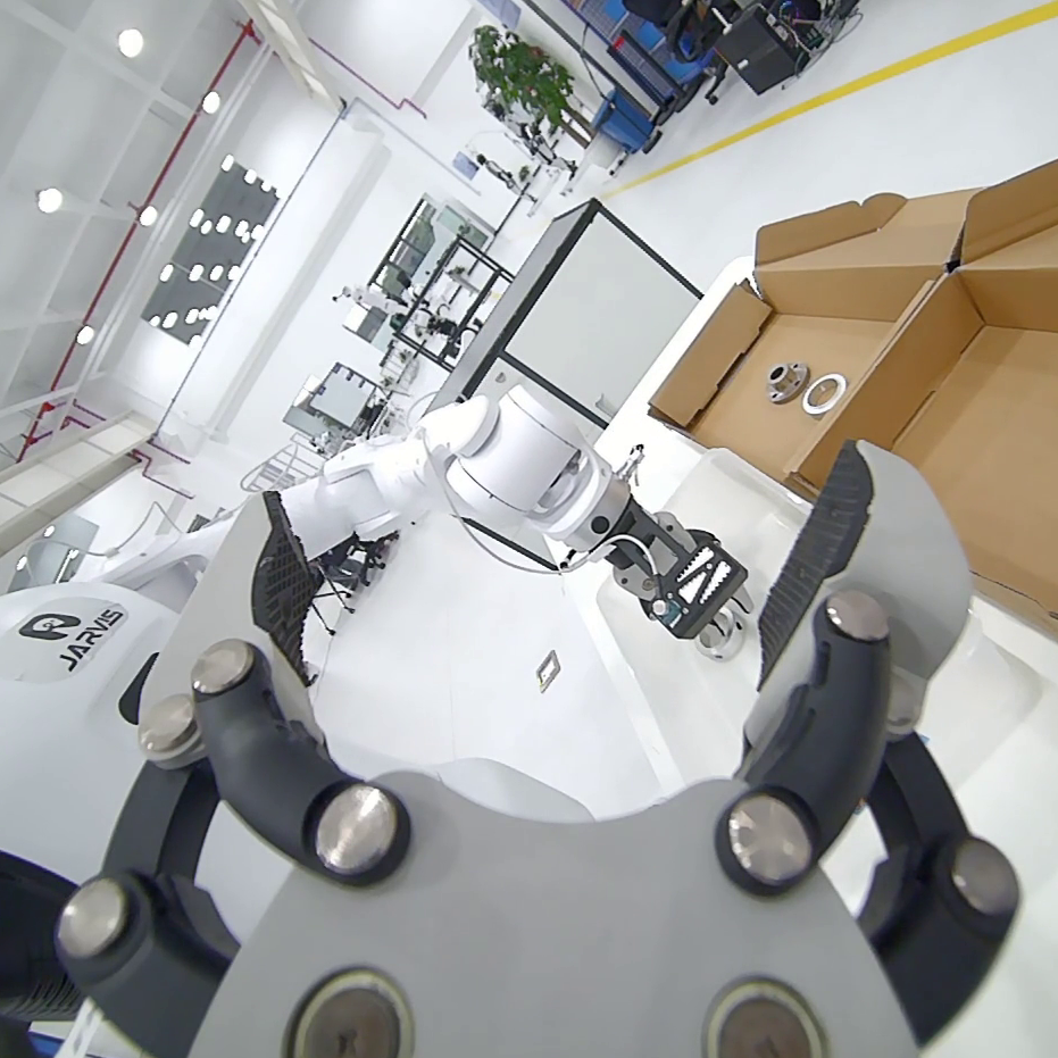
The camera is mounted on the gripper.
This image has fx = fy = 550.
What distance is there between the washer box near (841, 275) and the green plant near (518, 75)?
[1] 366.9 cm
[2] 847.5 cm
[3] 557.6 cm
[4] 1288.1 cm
[3]
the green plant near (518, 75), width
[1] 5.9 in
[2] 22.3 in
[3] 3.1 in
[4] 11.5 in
[2]
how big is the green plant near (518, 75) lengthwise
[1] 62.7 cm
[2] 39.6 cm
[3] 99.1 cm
[3]
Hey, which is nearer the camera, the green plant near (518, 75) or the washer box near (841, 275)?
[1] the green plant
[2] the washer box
[2]
